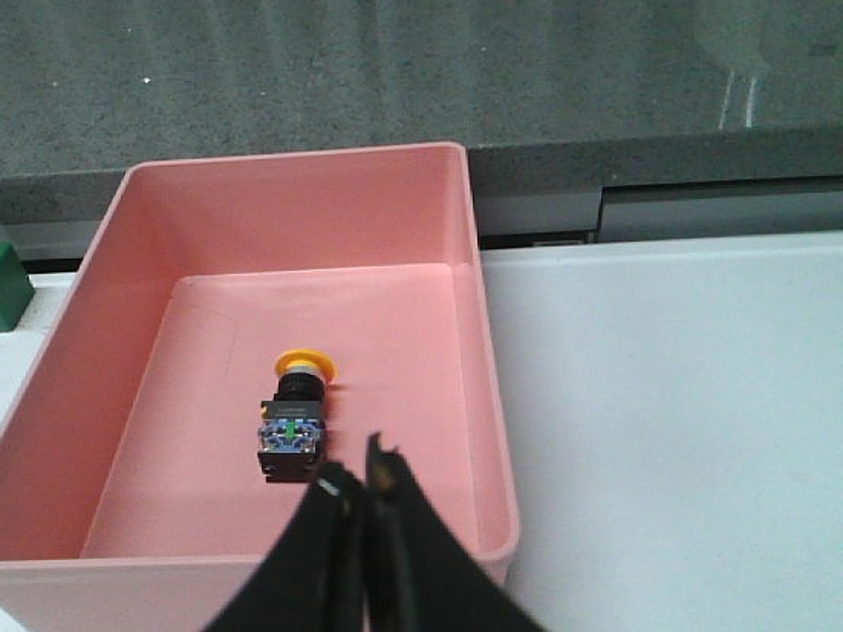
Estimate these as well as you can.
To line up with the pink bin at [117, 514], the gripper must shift left.
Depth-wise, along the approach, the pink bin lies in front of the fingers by 26.9 cm.
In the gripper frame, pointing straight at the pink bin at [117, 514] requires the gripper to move down.
